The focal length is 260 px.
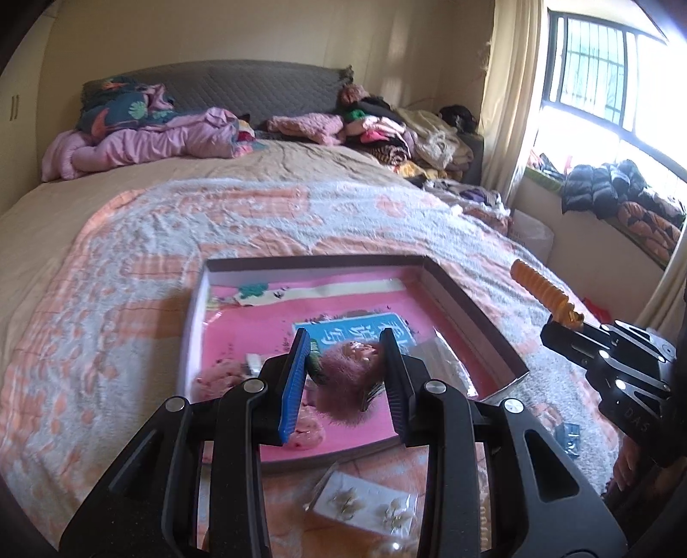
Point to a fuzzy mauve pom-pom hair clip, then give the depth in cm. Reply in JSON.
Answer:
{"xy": [351, 383], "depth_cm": 9.7}

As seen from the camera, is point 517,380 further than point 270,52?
No

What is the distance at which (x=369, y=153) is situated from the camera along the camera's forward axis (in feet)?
4.968

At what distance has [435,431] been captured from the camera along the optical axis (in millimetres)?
62

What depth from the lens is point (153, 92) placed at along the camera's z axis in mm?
861

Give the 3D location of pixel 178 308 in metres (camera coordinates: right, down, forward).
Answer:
(-0.182, 0.039, 0.250)

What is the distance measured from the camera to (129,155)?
0.791 metres

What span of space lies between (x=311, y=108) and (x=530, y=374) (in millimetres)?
1982

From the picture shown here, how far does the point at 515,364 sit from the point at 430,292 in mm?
162

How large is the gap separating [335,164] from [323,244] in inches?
28.26

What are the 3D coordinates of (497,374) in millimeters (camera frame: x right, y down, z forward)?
(165, 109, 234)

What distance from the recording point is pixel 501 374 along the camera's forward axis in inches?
9.01

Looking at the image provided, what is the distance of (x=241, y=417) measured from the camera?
0.203 feet

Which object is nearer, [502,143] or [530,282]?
[530,282]

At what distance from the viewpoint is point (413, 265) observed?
0.371m

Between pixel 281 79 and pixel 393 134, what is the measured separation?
92.9 centimetres

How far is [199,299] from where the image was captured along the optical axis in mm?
238

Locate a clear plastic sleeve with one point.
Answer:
(443, 357)

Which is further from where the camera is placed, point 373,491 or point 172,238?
point 172,238
